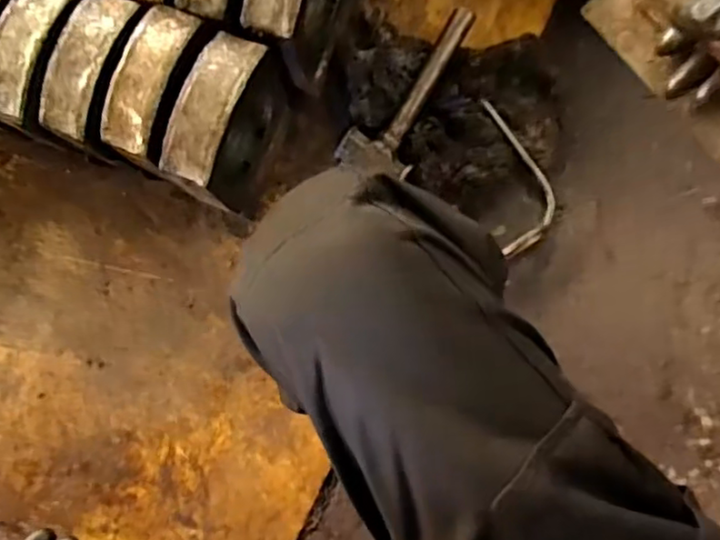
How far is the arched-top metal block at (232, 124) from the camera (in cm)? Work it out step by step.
Edges: (256, 42), (199, 197)
True size ≈ 19.2 cm
Size in the image = √((256 − 199)² + (197 − 42)²) = 165 px
Focal length ≈ 630 px
Distance = focal length × true size ÷ size in the image = 630 × 19.2 ÷ 165 = 73.3 cm
